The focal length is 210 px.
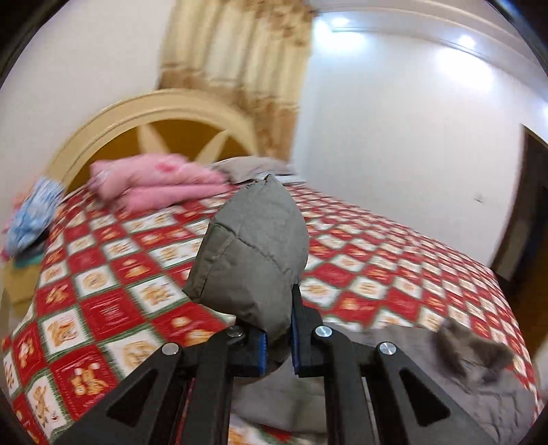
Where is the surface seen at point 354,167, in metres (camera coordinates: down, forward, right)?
(-0.684, 1.872, 0.753)

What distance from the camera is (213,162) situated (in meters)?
1.201

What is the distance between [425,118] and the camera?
1329 millimetres

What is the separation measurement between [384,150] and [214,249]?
2044 millimetres

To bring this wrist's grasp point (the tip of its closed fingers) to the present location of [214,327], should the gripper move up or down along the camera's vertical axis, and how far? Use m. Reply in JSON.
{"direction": "down", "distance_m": 0.099}

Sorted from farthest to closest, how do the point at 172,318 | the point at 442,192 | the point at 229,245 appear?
the point at 442,192, the point at 172,318, the point at 229,245

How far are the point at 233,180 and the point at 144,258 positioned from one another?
2.608 feet

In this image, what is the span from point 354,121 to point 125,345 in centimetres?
223.7

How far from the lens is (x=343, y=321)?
35.2 centimetres

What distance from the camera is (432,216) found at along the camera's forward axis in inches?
59.20

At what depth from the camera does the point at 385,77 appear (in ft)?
4.662

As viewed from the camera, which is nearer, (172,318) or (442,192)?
(172,318)

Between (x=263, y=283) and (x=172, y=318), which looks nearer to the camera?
(x=263, y=283)

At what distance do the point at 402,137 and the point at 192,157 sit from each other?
1.742 m

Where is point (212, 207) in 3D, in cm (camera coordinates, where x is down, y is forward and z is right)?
(-11.7, 79.9, -25.2)

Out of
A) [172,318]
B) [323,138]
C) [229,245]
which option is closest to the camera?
[229,245]

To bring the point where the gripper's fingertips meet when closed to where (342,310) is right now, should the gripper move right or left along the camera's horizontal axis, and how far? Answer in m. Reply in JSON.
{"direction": "right", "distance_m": 0.128}

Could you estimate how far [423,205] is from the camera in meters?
1.540

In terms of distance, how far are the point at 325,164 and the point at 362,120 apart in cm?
60.7

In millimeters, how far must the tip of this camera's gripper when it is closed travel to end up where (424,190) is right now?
1956

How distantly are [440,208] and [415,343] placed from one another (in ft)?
5.721

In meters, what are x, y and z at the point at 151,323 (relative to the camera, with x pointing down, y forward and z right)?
(0.127, 0.255, -0.185)

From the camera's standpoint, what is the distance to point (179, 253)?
18.06 inches

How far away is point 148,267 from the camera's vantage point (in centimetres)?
37.7

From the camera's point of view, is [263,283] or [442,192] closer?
[263,283]

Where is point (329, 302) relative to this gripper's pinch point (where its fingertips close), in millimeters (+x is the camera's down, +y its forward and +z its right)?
(95, 272, 106)

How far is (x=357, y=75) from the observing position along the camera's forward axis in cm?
158.2
